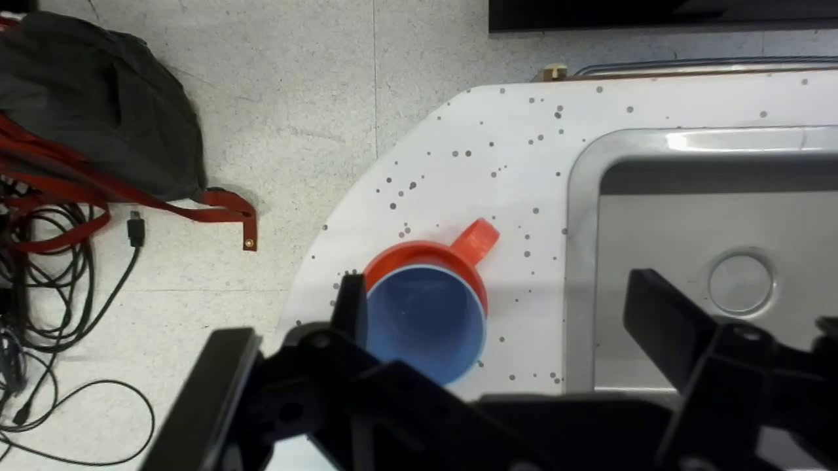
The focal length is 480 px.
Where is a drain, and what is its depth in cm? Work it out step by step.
Location: (740, 277)
Edge pixels: (718, 306), (762, 262)
Apparent span = √((762 - 718)² + (306 - 262)²) = 62 px
True span ≈ 3.7 cm
Distance = focal length · true span / apparent span = 480 · 3.7 / 62 = 28.6 cm
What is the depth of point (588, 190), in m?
0.24
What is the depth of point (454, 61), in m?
0.77
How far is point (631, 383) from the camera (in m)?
0.30
